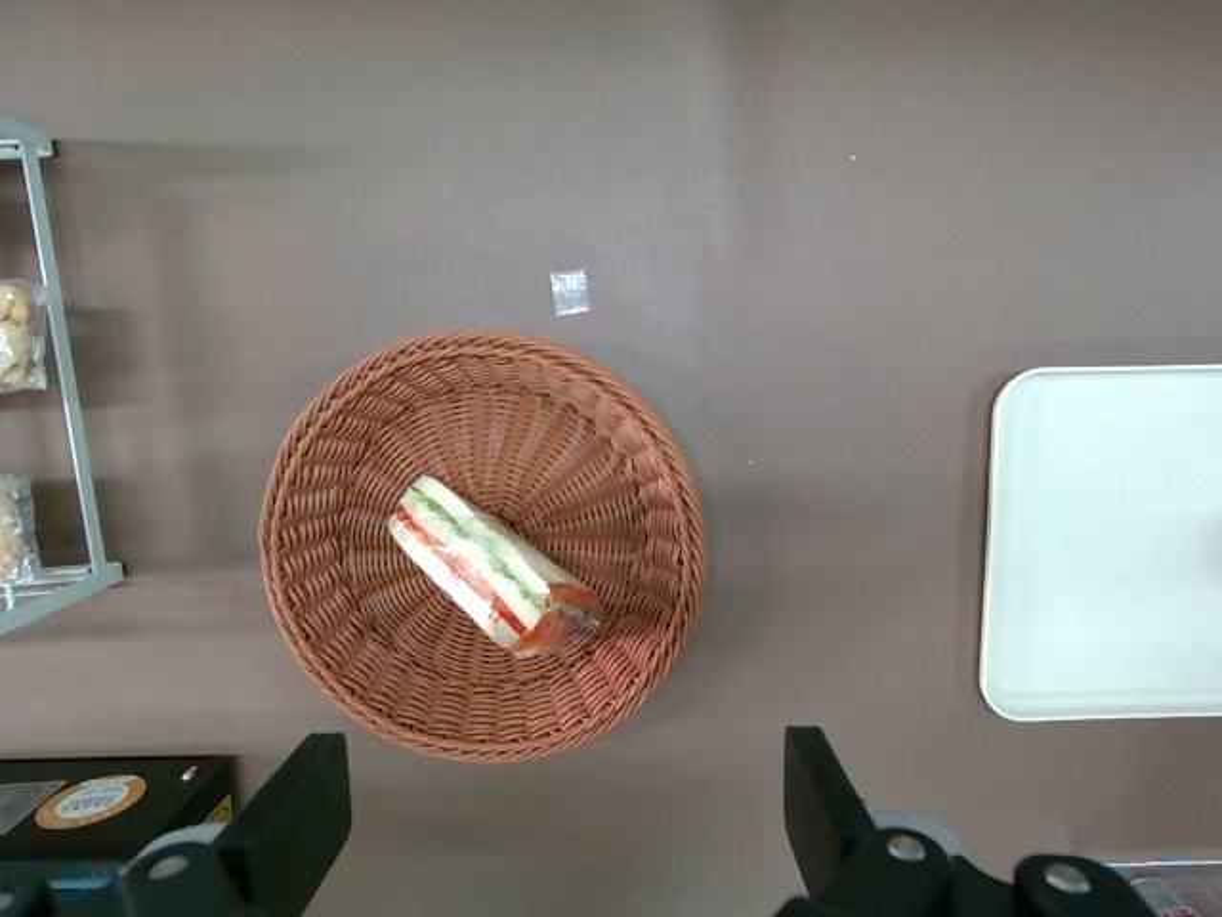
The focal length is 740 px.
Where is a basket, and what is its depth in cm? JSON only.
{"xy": [363, 478], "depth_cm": 52.4}
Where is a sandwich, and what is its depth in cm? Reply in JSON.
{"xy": [495, 589], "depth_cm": 43.9}
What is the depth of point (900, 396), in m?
0.53
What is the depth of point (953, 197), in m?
0.51
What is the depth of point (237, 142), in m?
0.51
